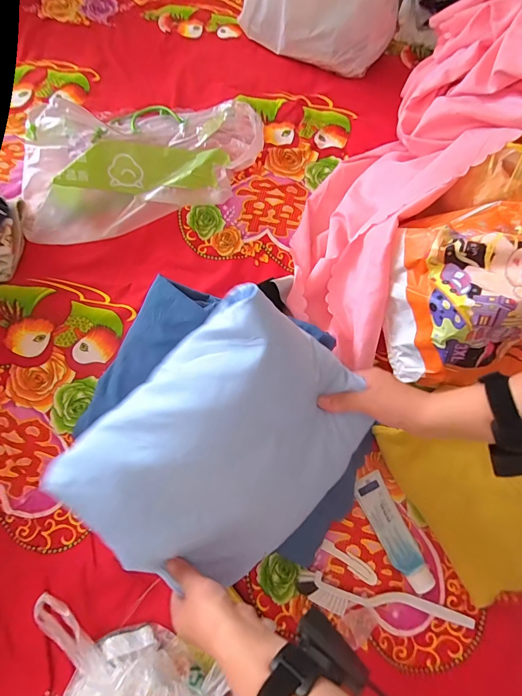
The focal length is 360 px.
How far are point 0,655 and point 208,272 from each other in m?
0.627

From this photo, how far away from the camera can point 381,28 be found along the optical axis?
0.750 metres

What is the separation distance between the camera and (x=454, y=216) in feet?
1.731

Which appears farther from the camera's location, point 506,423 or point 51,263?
point 51,263

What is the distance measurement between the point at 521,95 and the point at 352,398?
51.5 cm

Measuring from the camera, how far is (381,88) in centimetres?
80.2

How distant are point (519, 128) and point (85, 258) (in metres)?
0.709

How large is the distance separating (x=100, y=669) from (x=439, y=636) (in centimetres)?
45.1

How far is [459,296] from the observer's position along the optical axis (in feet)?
1.496

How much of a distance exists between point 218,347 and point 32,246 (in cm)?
50.1

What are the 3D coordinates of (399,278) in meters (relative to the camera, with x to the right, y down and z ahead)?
(0.202, -0.101, 0.528)

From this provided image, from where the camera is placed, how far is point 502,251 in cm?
43.6

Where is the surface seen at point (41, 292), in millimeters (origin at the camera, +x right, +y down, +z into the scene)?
(-388, -99, 637)

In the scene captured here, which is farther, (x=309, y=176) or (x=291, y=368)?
(x=309, y=176)

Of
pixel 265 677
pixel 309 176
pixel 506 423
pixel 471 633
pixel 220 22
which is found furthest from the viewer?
pixel 220 22

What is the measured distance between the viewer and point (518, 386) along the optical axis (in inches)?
13.06

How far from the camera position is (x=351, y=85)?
806 mm

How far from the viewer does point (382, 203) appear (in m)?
0.592

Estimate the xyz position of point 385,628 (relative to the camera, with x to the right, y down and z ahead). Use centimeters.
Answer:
(17.4, 39.2, 50.2)

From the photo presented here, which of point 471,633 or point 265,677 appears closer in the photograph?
point 265,677

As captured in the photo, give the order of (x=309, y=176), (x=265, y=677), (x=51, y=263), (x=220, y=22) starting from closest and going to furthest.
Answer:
(x=265, y=677) → (x=51, y=263) → (x=309, y=176) → (x=220, y=22)

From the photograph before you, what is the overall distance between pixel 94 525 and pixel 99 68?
943 millimetres

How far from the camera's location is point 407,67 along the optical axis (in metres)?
0.833
